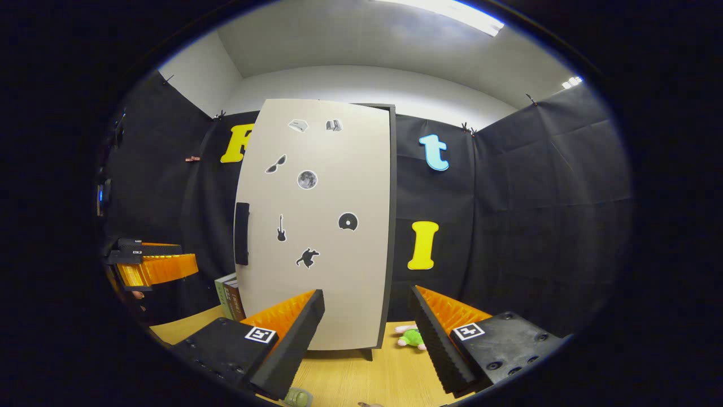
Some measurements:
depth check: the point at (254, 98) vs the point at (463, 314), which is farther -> the point at (254, 98)
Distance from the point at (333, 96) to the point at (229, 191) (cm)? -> approximately 87.9 cm
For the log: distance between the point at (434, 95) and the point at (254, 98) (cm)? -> approximately 128.8 cm
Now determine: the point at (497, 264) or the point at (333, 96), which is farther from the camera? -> the point at (333, 96)
